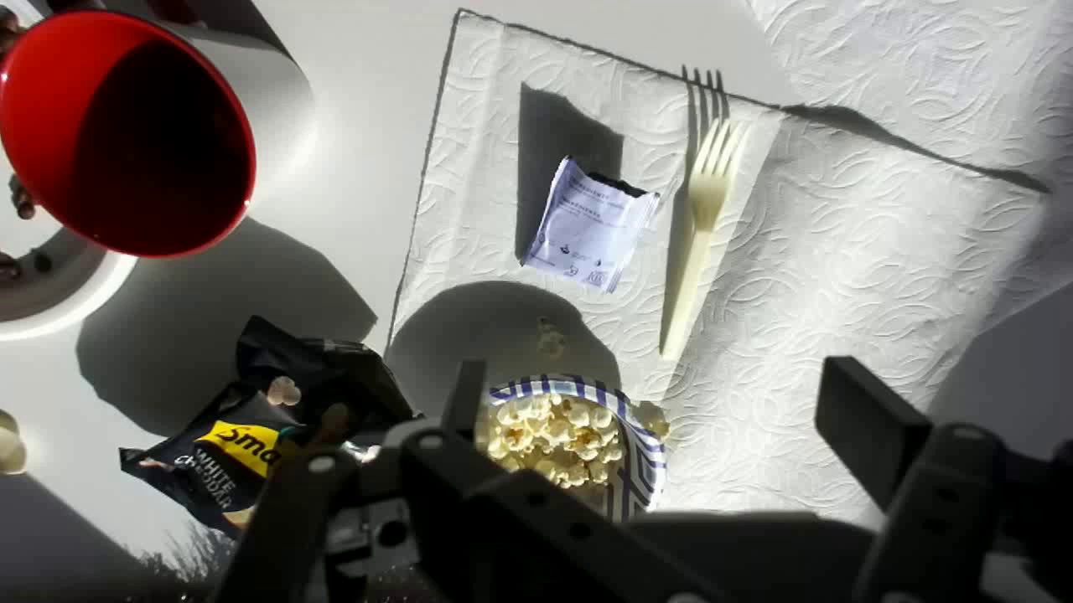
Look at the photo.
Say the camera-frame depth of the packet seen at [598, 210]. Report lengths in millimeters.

348 mm

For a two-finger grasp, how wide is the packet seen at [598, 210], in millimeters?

58 mm

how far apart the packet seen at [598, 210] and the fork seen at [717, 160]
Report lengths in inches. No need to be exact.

3 in

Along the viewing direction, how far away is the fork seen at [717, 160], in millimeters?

360 mm

